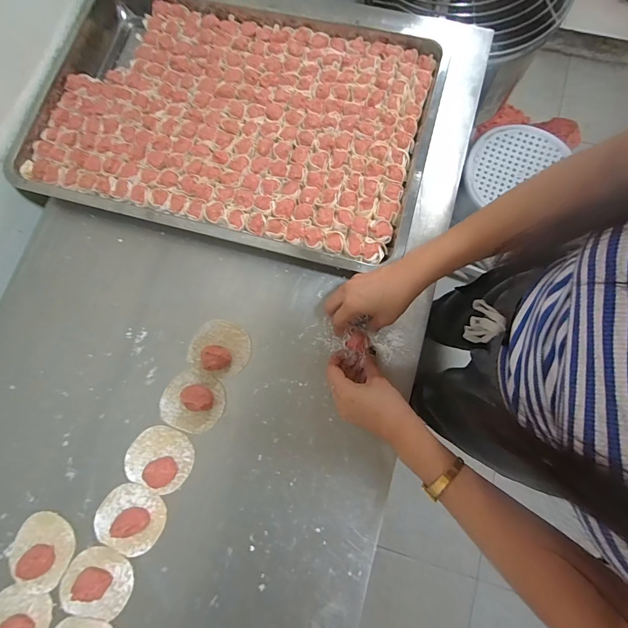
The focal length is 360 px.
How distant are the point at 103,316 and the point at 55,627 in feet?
1.237

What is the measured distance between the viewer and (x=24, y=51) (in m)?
0.531

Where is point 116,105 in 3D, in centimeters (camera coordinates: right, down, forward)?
(-30.3, -32.4, 55.8)

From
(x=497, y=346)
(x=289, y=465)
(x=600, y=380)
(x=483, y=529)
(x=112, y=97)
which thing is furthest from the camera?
(x=112, y=97)

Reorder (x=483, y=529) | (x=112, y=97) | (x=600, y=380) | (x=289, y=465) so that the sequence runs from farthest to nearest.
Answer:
1. (x=112, y=97)
2. (x=289, y=465)
3. (x=483, y=529)
4. (x=600, y=380)

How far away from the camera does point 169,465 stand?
49.3cm

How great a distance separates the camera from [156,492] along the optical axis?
49.6 centimetres

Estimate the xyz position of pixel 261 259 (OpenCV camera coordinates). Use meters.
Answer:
(-0.075, -0.082, 0.532)

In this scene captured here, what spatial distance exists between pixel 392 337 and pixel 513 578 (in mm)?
271

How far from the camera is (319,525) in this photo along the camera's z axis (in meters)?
0.471

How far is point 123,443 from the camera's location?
50.9cm

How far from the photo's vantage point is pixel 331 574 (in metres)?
0.461

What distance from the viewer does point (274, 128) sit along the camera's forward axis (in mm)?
528

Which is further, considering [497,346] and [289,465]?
[289,465]

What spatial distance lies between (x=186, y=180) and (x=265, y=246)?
0.167 meters

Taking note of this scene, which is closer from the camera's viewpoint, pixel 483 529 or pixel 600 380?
pixel 600 380

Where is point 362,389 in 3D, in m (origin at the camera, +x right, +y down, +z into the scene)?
(0.057, 0.085, 0.425)

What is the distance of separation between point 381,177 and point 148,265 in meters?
0.362

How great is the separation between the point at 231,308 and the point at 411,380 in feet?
0.876

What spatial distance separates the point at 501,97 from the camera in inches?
34.43

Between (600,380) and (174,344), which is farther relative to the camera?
(174,344)

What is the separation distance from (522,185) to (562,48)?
61.23 inches

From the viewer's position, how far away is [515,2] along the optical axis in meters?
0.671
